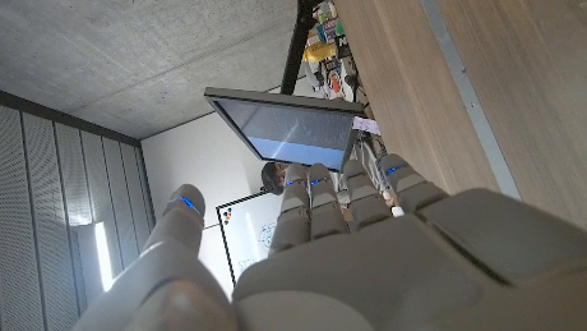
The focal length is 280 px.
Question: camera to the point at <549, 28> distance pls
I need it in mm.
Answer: Approx. 160 mm.

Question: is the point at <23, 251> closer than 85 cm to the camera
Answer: No.

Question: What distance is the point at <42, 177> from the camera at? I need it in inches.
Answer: Approx. 56.6 in.

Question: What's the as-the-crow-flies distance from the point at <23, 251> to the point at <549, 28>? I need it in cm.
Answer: Approx. 185.7 cm.

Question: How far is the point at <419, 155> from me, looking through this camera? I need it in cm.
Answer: Approx. 37.4 cm.

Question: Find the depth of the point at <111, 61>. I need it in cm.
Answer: Approx. 143.8 cm.

